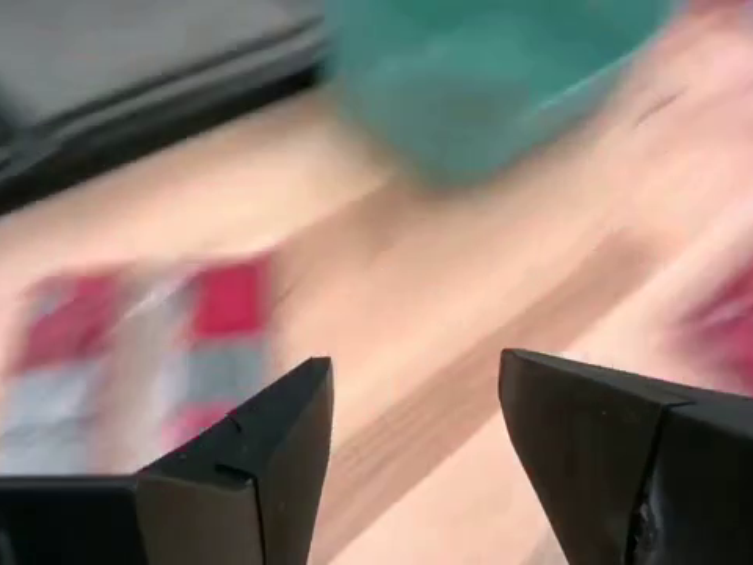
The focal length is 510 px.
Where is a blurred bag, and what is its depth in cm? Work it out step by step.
Position in the image: (135, 353)
Edge pixels: (2, 384), (268, 354)
Span in the image = √((268 - 2)² + (384 - 354)²) = 268 px
Actual span ≈ 10.5 cm
Depth = focal length × actual span / span in the image = 510 × 10.5 / 268 = 20.0 cm
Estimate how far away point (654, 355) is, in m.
0.233
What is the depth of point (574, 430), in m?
0.075
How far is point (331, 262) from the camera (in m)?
0.249
